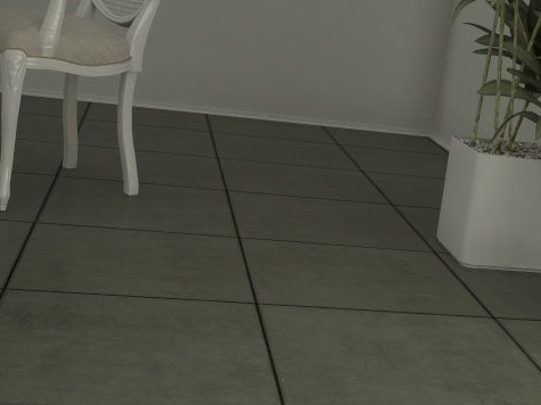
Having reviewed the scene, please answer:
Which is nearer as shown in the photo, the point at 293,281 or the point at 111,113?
the point at 293,281

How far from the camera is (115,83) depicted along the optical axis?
528 centimetres

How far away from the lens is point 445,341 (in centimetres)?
238

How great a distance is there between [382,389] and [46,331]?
72 centimetres

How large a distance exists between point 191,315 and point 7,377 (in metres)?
0.52

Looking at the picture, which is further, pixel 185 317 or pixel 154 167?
pixel 154 167

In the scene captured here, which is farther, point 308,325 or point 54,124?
point 54,124

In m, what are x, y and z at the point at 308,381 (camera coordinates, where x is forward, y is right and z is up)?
(2.07, 0.08, -0.36)

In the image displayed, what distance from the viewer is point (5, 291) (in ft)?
7.91

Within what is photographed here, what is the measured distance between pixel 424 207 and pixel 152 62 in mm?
2067

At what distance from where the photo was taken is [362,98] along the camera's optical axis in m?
5.44

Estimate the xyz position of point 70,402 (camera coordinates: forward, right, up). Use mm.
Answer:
(1886, -355, -356)

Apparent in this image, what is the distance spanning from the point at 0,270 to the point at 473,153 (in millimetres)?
1365

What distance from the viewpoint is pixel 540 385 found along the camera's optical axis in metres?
2.17

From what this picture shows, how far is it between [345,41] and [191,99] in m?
0.87

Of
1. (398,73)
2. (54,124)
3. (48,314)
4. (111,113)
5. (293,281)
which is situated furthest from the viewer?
(398,73)

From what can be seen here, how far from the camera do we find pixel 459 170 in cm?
310

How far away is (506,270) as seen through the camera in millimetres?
3034

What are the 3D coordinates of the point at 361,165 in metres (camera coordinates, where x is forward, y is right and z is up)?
(4.44, 0.40, 0.16)

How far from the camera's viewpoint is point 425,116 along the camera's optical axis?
5.50 metres

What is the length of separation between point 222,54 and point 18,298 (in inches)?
122

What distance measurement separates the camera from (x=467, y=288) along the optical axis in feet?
9.22

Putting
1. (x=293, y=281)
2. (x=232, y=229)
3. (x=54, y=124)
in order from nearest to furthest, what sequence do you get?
(x=293, y=281), (x=232, y=229), (x=54, y=124)
